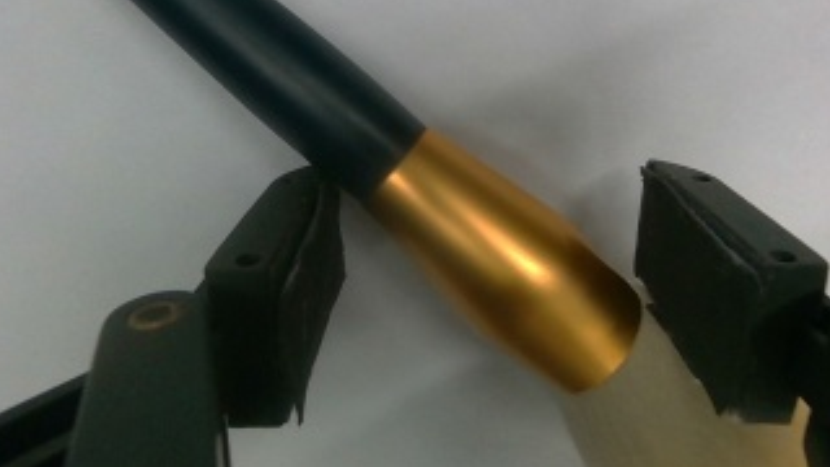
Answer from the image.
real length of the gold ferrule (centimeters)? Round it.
4 cm
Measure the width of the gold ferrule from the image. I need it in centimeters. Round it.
2 cm
